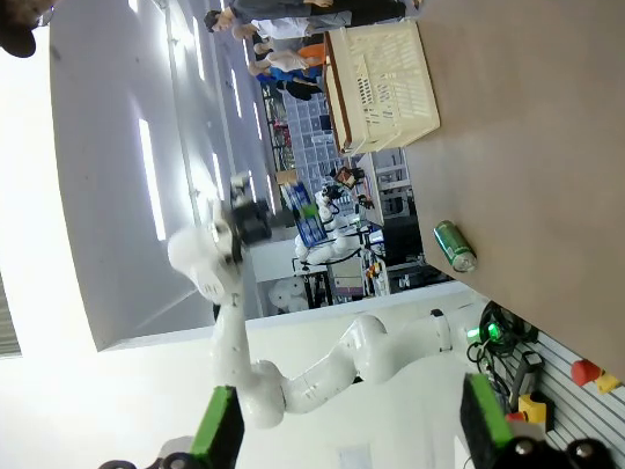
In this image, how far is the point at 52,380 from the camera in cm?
197.7

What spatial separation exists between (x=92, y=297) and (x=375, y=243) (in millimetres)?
1776

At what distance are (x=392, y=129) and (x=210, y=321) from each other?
3.212 metres

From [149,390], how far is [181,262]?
1.421 meters

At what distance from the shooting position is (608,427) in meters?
0.489

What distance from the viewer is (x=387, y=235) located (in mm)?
2925

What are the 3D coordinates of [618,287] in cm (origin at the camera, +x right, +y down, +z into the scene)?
(29.7, 4.7, 33.2)

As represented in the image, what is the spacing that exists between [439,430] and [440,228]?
1432mm

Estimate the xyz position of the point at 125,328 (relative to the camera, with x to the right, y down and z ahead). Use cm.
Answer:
(-108.3, 53.1, 223.7)

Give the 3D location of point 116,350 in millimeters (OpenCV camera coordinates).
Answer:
(-989, 571, 1912)

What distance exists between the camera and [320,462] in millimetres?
1908

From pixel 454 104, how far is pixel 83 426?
2.430 metres

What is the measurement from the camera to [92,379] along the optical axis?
1950 mm

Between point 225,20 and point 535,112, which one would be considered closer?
point 535,112

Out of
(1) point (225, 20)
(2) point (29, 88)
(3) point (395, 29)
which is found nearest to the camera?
(3) point (395, 29)

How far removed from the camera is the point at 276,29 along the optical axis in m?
2.964

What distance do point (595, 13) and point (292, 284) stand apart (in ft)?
16.003

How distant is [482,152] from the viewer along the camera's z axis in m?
0.625

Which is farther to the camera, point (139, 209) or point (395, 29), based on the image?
point (139, 209)

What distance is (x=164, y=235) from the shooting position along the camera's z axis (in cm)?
305.6

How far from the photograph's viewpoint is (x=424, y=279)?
3150 mm

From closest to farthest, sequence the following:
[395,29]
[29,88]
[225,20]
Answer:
[395,29] < [29,88] < [225,20]

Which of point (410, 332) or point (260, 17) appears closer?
point (410, 332)
